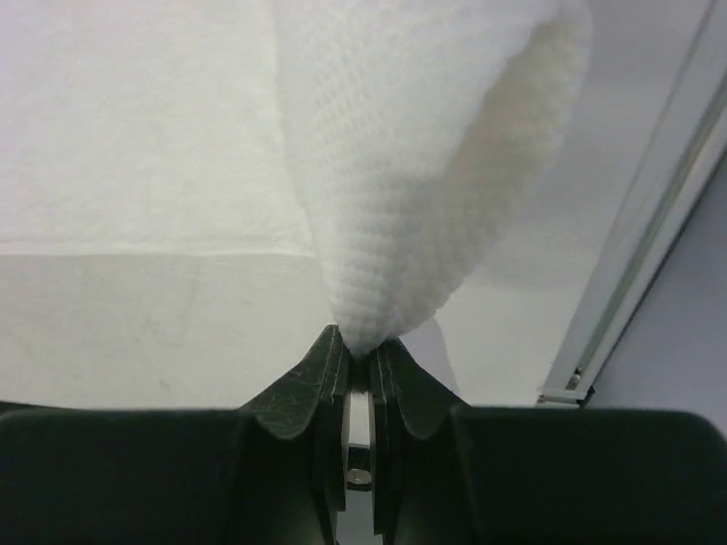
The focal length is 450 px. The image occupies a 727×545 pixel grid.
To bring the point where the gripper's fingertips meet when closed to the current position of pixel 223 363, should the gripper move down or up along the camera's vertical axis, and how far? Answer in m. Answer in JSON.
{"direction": "down", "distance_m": 0.061}

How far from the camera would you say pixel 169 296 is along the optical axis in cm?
34.1

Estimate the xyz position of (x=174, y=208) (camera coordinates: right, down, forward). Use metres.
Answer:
(-0.122, -0.041, 0.291)

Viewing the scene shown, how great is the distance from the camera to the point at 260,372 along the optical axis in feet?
1.264

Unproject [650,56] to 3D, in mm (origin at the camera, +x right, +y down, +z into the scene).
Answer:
(137, -102, 209)

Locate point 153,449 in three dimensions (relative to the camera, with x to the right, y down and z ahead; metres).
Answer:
(-0.014, 0.012, 0.031)

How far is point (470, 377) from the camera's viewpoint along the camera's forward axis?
35.9 centimetres

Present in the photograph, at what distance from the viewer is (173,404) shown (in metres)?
0.430

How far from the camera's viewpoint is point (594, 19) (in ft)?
0.665

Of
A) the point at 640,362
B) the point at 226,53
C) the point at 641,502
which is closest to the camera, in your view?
the point at 641,502

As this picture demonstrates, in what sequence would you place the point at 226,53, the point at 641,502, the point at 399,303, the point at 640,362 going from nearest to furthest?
1. the point at 641,502
2. the point at 399,303
3. the point at 226,53
4. the point at 640,362

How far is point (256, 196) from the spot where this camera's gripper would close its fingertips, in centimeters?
15.8

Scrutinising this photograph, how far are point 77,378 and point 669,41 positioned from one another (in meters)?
0.511

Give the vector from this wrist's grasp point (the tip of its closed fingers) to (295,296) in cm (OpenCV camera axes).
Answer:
(-4.5, 0.0, 17.7)

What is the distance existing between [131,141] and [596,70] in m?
0.257

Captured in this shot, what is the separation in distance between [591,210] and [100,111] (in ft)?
0.953

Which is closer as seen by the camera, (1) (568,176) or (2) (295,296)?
(1) (568,176)

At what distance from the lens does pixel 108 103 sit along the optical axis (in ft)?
0.825

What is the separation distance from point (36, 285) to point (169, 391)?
0.471ft

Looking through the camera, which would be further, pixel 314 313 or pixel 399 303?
pixel 314 313

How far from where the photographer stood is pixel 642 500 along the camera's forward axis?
28mm

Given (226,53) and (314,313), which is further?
(314,313)

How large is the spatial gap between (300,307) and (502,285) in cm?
14.5

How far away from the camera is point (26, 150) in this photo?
27.6cm

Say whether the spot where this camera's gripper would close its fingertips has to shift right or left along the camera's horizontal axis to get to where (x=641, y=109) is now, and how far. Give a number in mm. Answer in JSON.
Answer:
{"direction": "right", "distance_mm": 145}

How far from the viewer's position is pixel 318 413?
73 mm

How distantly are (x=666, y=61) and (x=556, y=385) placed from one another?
24.6 cm
